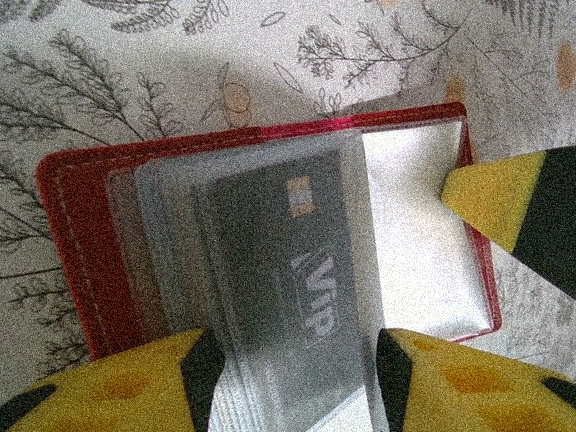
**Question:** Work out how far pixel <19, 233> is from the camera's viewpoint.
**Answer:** 76 mm

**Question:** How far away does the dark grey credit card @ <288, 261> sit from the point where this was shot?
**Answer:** 94 mm

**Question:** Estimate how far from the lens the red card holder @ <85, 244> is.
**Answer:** 79 mm

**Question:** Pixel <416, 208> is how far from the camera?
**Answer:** 140 mm

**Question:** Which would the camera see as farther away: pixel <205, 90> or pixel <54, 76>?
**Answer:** pixel <205, 90>

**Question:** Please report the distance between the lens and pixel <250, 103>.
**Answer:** 109 mm

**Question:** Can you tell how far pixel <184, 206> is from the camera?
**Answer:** 80 mm

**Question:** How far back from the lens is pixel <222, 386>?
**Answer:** 91 mm

